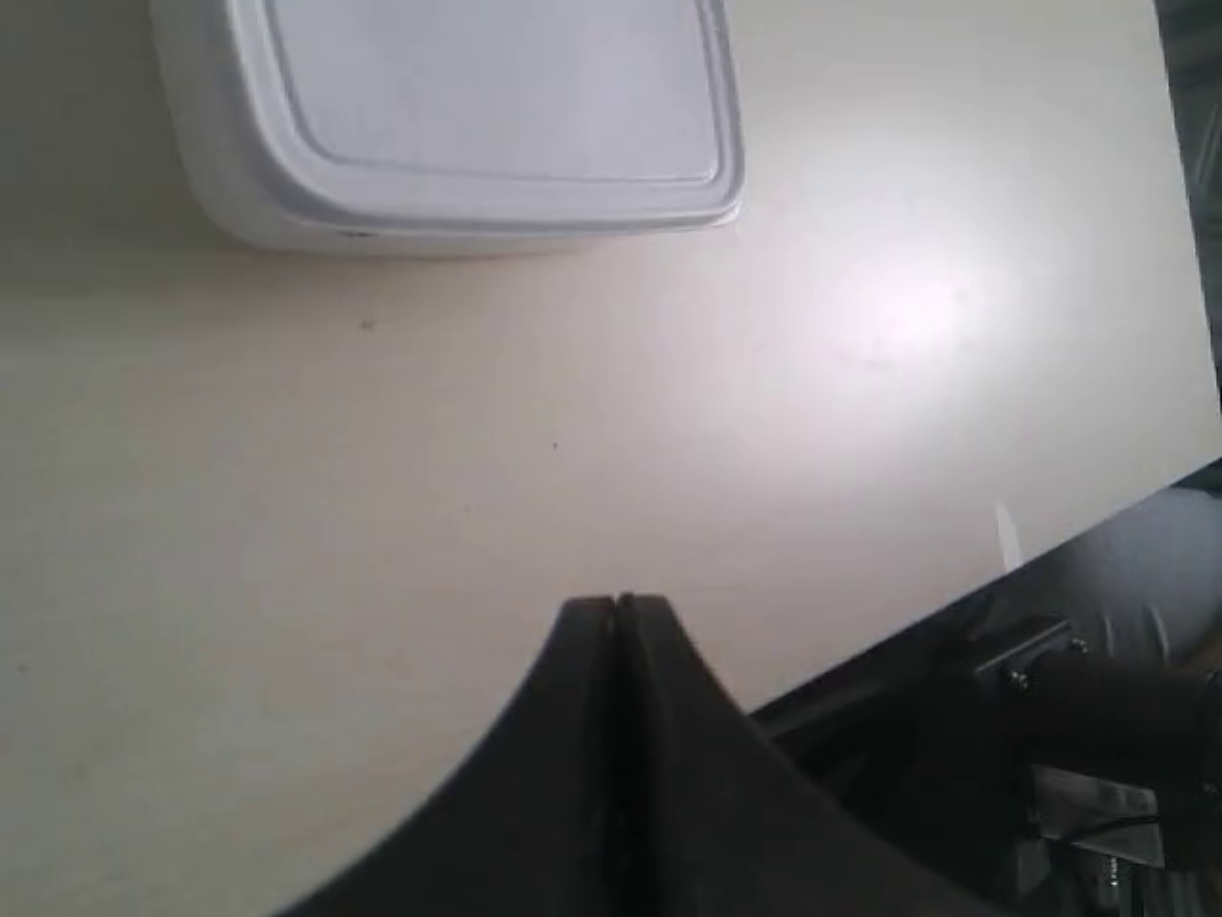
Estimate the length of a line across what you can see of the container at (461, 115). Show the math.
Actual size: about 18.8 cm
Opposite edges: (176, 127), (737, 127)
Size in pixels = 737 - 176 = 561 px
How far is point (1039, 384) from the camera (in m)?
0.614
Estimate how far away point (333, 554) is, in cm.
29.4
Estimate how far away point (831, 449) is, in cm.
46.5
